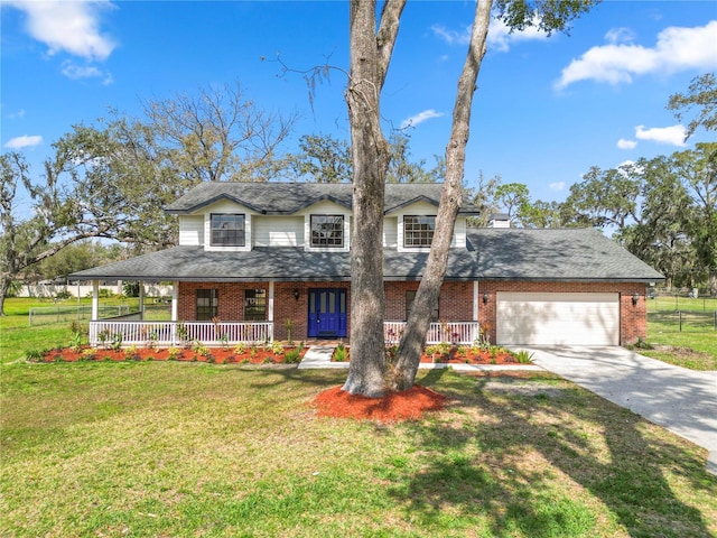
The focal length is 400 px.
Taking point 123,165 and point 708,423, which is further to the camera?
point 123,165

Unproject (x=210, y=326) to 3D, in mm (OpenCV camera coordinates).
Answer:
(-5199, 2021, 13938)

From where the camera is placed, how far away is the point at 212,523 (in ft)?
12.3

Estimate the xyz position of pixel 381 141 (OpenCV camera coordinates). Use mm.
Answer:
(406, -2249, 7039)

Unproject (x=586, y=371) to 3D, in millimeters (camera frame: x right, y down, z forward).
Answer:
(5998, 2697, 10469)

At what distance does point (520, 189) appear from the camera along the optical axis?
1747 inches

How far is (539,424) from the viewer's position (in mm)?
6418

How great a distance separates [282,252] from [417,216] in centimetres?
549

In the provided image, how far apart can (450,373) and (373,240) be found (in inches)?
189

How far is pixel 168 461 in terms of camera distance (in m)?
5.07

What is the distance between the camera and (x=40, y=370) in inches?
402

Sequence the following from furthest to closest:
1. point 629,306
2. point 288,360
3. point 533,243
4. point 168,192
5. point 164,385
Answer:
point 168,192 → point 533,243 → point 629,306 → point 288,360 → point 164,385

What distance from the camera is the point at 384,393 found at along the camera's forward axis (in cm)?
717

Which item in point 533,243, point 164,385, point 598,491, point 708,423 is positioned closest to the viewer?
point 598,491

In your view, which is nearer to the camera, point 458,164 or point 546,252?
point 458,164

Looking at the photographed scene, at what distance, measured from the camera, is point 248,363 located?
1138 cm

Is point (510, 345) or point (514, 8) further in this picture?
point (510, 345)

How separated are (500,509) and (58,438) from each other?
20.0 feet

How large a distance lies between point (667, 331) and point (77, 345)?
23493 millimetres

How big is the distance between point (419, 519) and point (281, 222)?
1360 centimetres

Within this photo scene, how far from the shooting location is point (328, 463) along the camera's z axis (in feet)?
16.5

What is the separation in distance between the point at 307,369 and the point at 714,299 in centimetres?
4426

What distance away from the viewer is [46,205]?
2747cm
